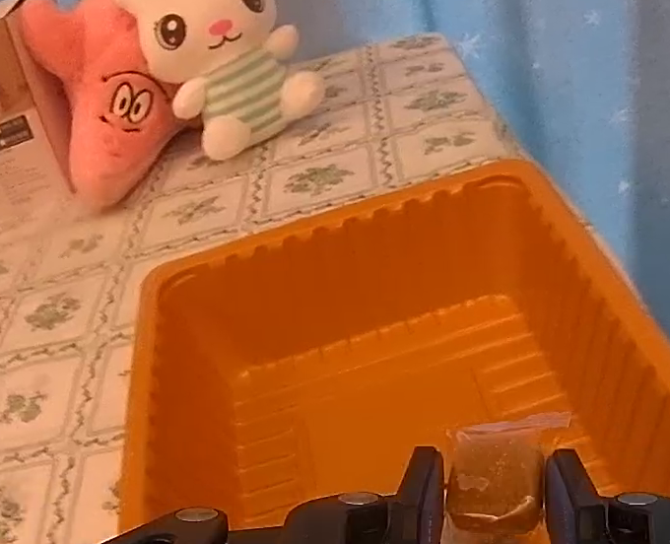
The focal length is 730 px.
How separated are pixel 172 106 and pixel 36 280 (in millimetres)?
181

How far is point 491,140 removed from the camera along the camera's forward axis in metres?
0.53

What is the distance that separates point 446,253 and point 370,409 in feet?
0.31

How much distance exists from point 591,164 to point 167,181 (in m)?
0.53

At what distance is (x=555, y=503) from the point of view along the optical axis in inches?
4.44

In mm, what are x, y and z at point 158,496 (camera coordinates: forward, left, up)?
(273, 71, -85)

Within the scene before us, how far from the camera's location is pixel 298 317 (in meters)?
0.40

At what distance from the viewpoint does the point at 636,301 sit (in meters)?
0.27

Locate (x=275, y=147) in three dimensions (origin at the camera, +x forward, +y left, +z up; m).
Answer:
(0.621, 0.052, 0.105)

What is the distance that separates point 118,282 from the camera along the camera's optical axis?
1.686 ft

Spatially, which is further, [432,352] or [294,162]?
[294,162]

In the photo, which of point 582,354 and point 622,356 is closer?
point 622,356

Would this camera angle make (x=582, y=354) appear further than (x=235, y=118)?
No

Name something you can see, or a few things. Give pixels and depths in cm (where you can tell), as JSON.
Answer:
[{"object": "white bunny plush", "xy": [220, 42], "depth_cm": 58.0}, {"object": "pink plush", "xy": [110, 112], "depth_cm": 62.3}, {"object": "clear wrapper", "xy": [492, 487]}]

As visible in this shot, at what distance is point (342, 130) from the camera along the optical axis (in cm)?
61.4

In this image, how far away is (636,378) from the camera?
0.833 ft

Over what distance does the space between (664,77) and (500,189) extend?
0.53 m

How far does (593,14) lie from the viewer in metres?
0.77
